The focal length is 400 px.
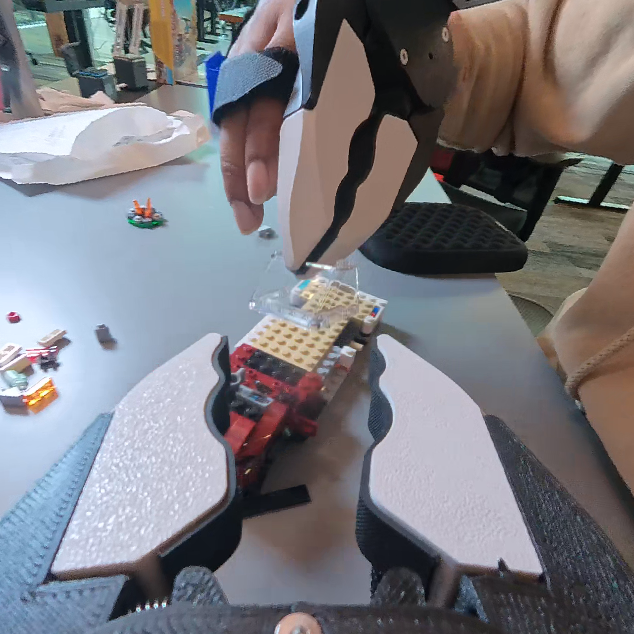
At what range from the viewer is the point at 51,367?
0.745 ft

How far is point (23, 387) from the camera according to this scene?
0.210 metres

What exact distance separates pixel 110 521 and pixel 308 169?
0.133m

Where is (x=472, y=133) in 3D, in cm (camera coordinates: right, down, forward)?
(13.3, -15.3, 37.2)

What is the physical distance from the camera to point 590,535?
0.064 m

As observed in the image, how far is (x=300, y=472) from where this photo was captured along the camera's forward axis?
19.7 centimetres

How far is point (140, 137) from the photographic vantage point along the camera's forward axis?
1.697 ft

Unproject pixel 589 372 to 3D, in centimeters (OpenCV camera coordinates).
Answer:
(16.0, 3.5, 24.0)

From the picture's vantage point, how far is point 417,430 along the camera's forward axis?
8.7cm

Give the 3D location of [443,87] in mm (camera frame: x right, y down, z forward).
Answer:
(60, -108, 211)

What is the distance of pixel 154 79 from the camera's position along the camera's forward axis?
43.15 inches

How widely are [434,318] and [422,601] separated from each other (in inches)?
11.37

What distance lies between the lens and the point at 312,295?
0.156m

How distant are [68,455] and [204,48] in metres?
5.584

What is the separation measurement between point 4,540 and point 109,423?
1.15 inches

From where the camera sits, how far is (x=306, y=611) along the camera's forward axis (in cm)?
4.8

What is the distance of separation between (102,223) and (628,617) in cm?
42.2
